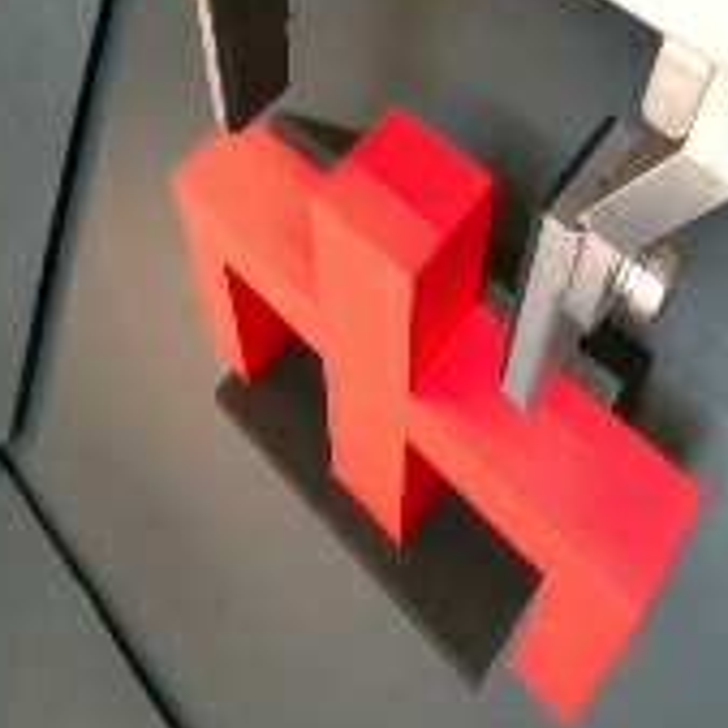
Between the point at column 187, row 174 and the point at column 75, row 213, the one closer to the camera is the point at column 187, row 174.
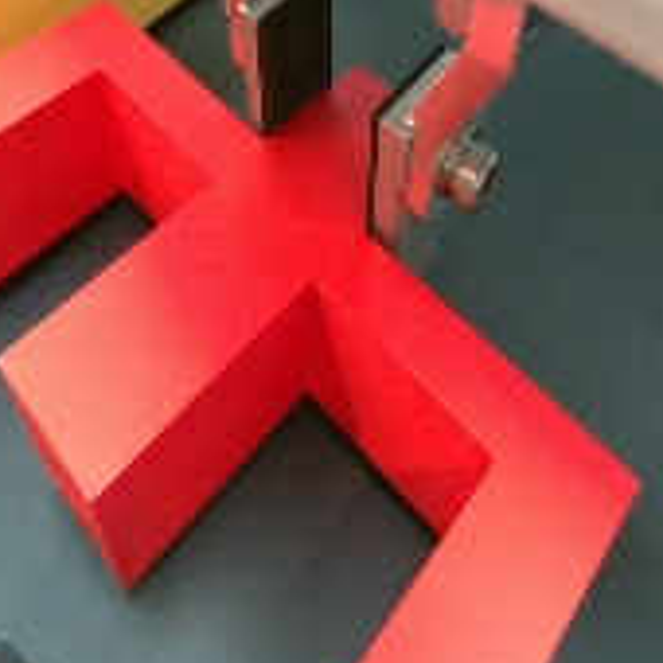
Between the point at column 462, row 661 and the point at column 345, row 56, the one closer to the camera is the point at column 462, row 661.
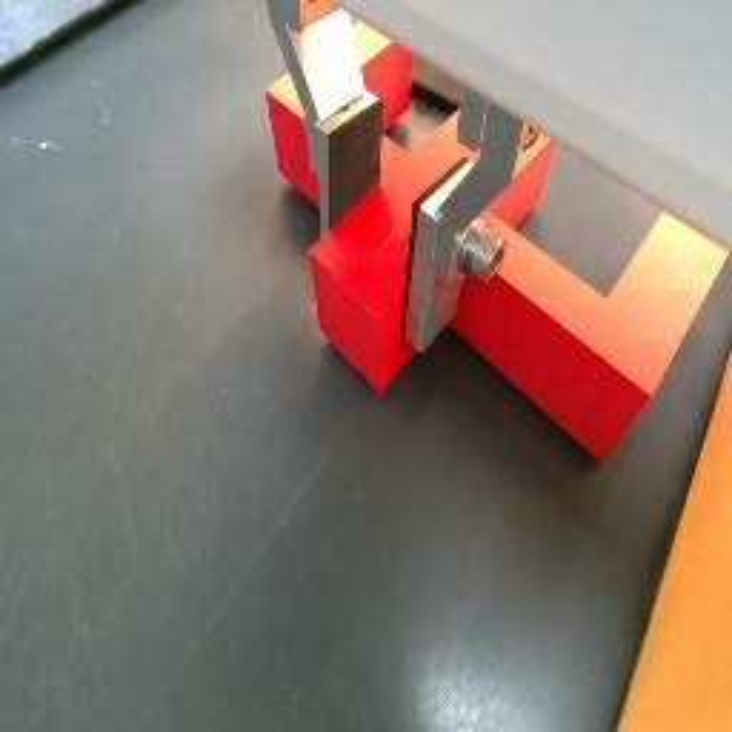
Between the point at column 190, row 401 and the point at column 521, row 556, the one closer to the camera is the point at column 521, row 556.
